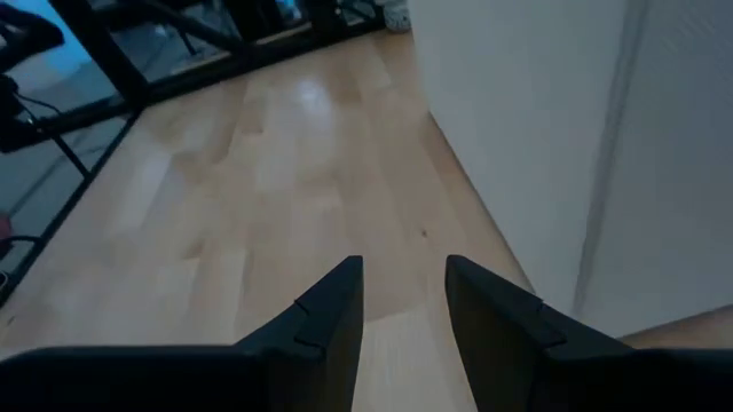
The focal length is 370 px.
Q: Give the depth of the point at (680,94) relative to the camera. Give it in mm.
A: Depth: 99 mm.
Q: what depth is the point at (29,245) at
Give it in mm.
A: Maybe 407 mm.
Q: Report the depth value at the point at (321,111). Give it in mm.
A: Approximately 465 mm.
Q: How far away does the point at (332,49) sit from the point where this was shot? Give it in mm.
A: The point at (332,49) sits about 628 mm away.
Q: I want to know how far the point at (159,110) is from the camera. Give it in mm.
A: Around 635 mm.
